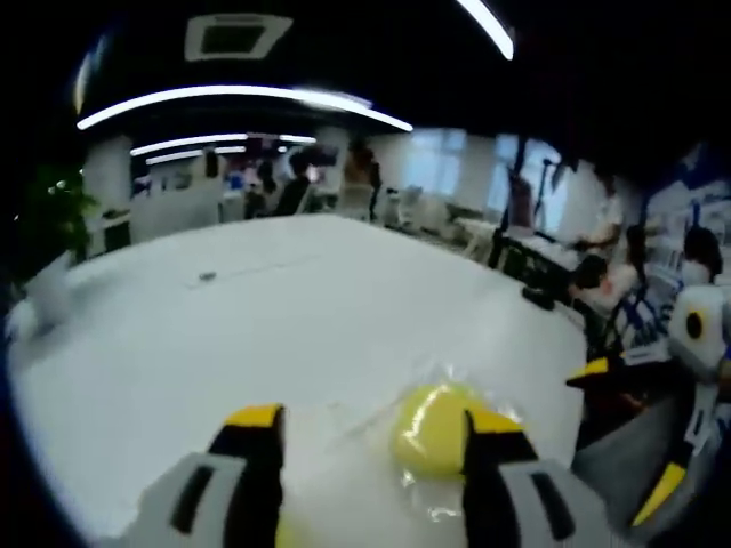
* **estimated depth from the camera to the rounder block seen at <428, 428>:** 15cm.
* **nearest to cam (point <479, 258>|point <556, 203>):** Point <479, 258>.
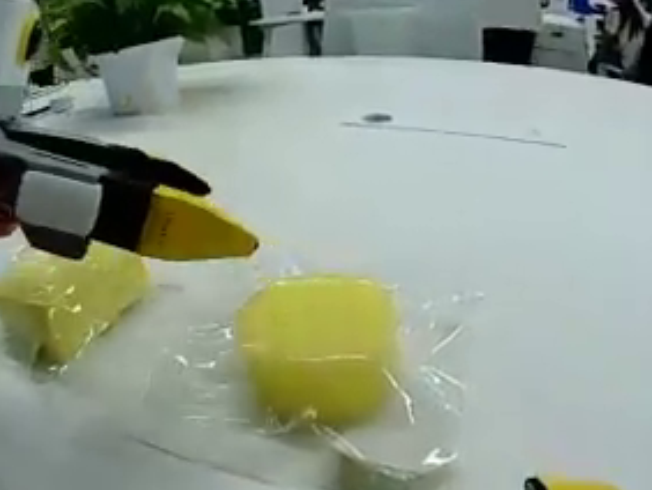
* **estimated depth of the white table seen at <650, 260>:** 32cm.
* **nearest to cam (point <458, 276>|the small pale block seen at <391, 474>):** The small pale block seen at <391, 474>.
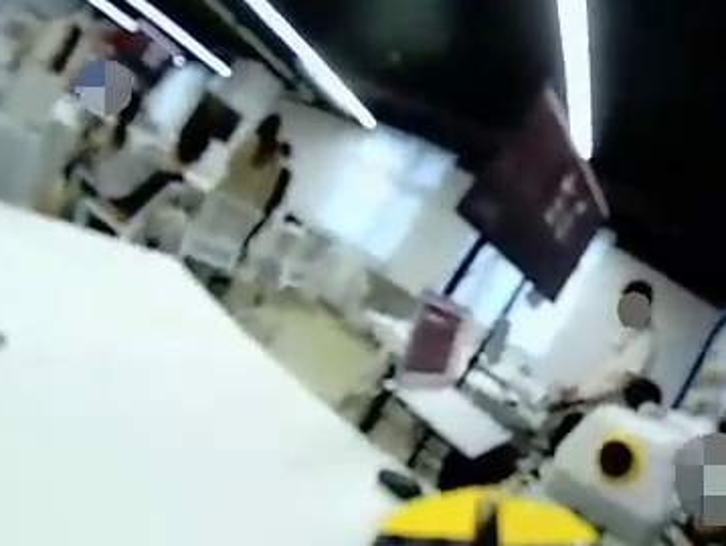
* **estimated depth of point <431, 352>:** 105cm.
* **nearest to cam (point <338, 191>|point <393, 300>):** Point <393, 300>.
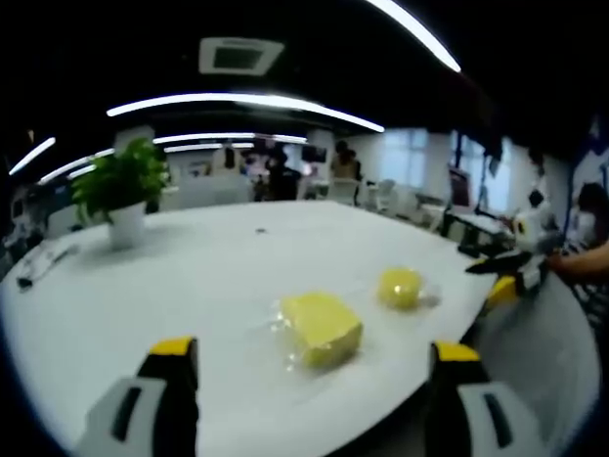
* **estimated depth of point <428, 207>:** 204cm.
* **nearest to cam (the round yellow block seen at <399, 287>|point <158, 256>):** The round yellow block seen at <399, 287>.
